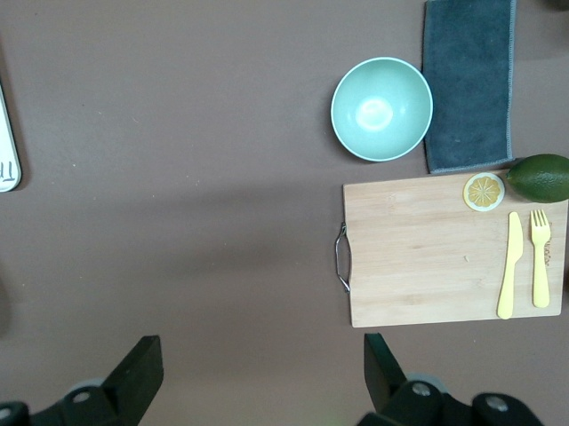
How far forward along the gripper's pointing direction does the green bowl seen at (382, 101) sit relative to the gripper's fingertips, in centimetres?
34.7
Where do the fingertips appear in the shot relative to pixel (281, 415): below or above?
above
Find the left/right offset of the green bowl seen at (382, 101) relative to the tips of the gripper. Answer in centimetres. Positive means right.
15.1
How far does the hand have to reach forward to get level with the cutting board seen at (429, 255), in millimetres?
359
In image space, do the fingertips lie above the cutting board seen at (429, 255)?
no
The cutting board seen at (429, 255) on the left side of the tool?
no
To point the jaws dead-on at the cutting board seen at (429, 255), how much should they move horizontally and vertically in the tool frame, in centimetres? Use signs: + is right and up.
23.5, -4.5
